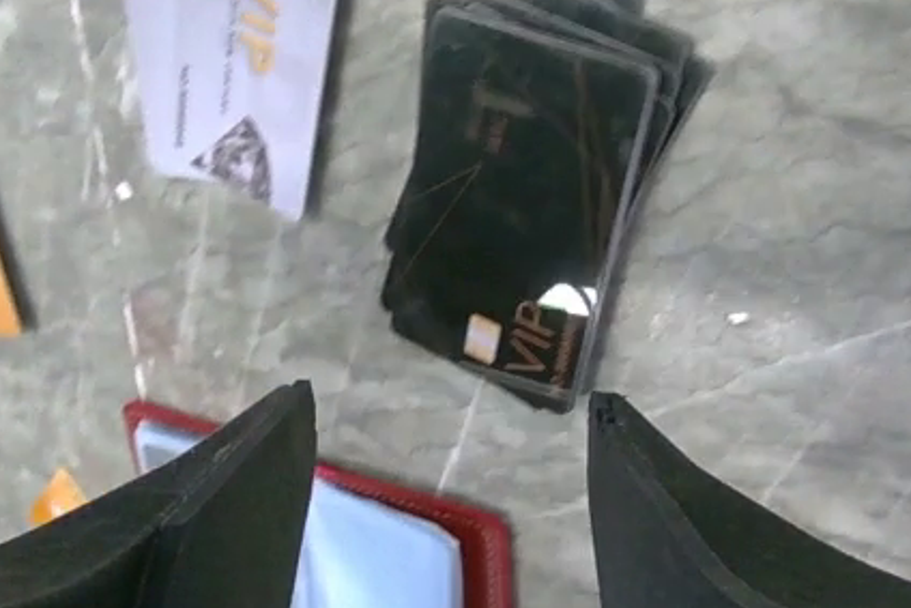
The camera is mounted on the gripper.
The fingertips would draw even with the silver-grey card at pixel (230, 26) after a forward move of 13.0 cm.
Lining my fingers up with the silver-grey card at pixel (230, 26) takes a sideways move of 6.1 cm to the left.
